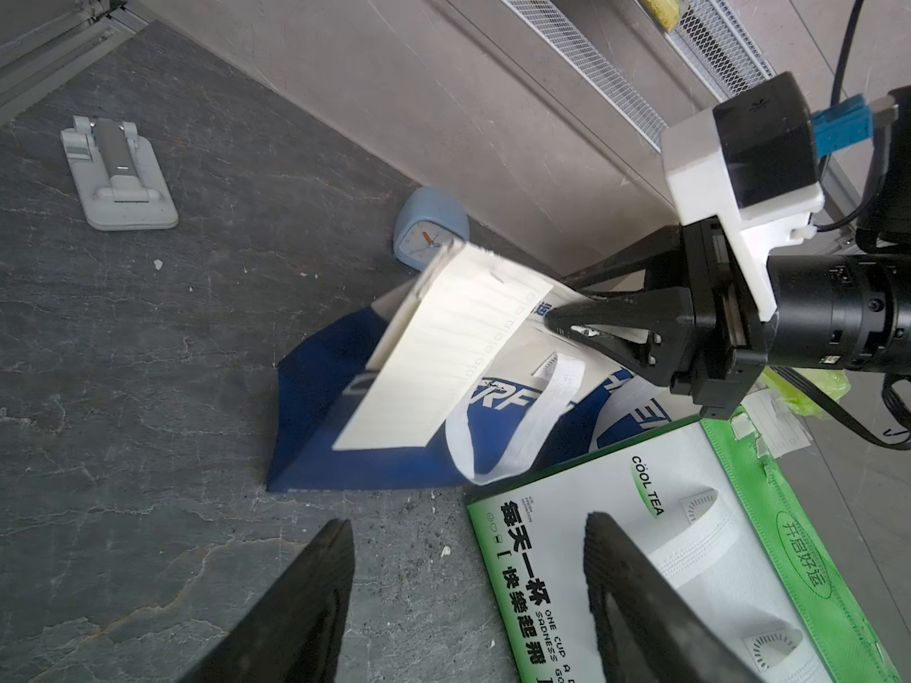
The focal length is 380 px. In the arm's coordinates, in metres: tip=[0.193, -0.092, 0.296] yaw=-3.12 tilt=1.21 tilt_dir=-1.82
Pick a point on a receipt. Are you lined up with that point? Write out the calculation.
Receipt: at (449, 355)
Going straight down, the gripper lands at: (240, 606)
Error right in the image ≈ 0.034 m
Error up in the image ≈ 0.102 m
Image right, in the arm's axes = (cos(yaw), sin(yaw)) = (cos(-3.12), sin(-3.12)) = (-1.000, -0.022)
Image up, in the arm's axes = (-sin(yaw), cos(yaw)) = (0.022, -1.000)
Move = error right × image right + error up × image up = 0.034 × (-1.000, -0.022) + 0.102 × (0.022, -1.000) = (-0.032, -0.103) m
New position = tip + move = (0.193, -0.092) + (-0.032, -0.103) = (0.161, -0.195) m
Distance to move = √((-0.032)² + (-0.103)²) = 0.108 m
Lined up (within 0.02 m)? 0.108 ≥ 0.02, so no
